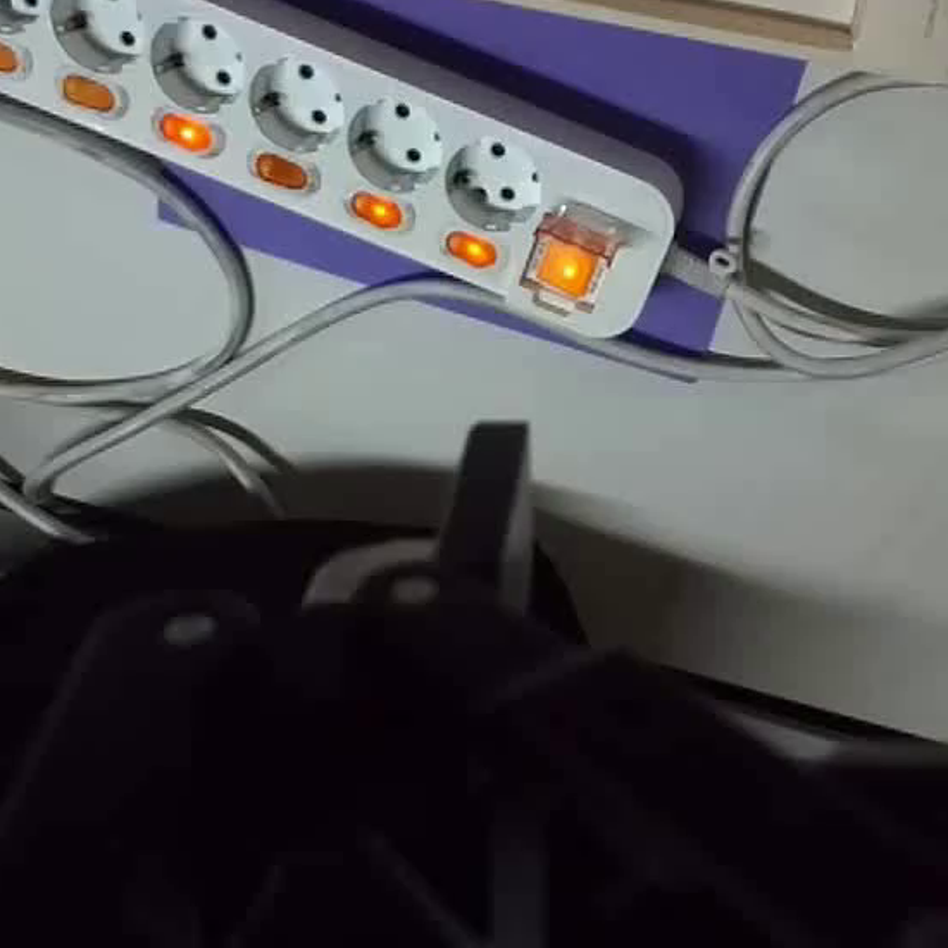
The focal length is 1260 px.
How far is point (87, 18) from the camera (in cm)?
51.7
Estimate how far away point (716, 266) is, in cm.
52.8
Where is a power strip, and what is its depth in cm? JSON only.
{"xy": [85, 23], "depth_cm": 51.8}
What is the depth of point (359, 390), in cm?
60.4
